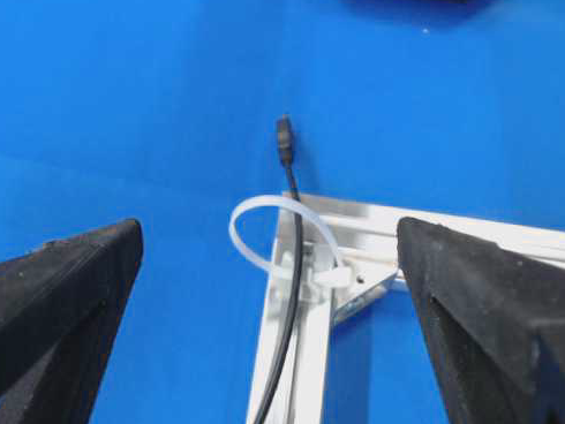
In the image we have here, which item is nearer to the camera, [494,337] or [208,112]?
[494,337]

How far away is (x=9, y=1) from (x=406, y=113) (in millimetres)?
257

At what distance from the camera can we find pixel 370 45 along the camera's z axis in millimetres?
470

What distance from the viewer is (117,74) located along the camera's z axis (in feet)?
1.430

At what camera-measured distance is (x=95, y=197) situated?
1.247 ft

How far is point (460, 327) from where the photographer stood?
130mm

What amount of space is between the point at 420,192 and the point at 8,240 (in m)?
0.210

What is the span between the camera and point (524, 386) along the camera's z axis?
97mm

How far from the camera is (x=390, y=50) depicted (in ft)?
1.540

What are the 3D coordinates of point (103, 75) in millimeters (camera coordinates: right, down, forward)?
(-104, -80, 434)

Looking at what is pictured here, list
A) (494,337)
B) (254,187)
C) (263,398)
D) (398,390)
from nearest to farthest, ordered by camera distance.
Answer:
(494,337)
(263,398)
(398,390)
(254,187)

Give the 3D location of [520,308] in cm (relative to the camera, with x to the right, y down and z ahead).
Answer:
(3.1, 1.3, 9.9)

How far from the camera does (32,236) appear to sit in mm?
363

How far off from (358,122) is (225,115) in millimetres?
76

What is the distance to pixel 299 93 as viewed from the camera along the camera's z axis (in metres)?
0.438

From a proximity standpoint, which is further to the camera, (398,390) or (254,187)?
(254,187)

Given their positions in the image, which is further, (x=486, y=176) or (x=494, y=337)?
(x=486, y=176)

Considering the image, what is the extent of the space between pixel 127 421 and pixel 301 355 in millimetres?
78

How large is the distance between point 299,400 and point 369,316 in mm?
72

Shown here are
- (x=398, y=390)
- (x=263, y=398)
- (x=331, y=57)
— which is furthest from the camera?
(x=331, y=57)

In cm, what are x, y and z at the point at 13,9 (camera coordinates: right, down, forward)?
(-16.8, -12.6, 46.3)

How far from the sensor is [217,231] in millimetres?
374

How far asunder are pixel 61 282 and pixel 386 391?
242 mm
